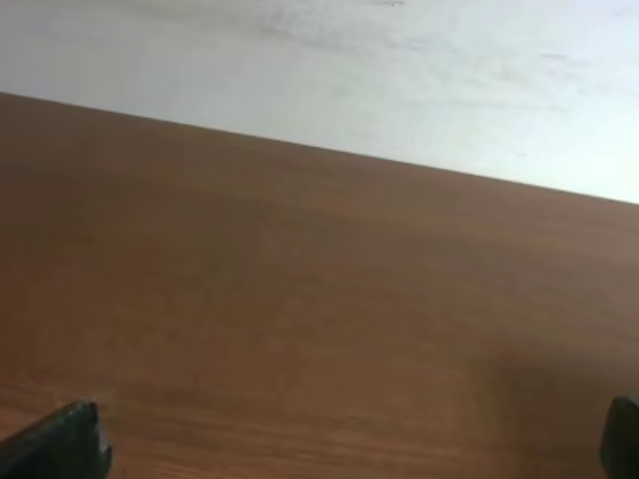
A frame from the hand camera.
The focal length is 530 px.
[request] What depth does the camera see the point at (x=242, y=407) at in centimetres?
[reply] It's about 29.8 cm away.
[request] Given the point at (x=628, y=436) and the point at (x=218, y=113), return the one closer to the camera.
[reply] The point at (x=628, y=436) is closer.
[request] Compared with the point at (x=278, y=212), is the point at (x=160, y=474) closer to the camera? (yes/no)
[reply] yes
[request] How far away does the point at (x=501, y=242) sit from the point where this was shot in centimetres?
[reply] The camera is 48.3 cm from the point at (x=501, y=242).
[request] I want to know how far the point at (x=157, y=234) is from the camera. Give it in centimetres.
[reply] Close to 43.4 cm.
[request] how far is it the point at (x=157, y=234) to the point at (x=160, y=474)
Give it in centimetres.
[reply] Straight line: 21.8 cm.
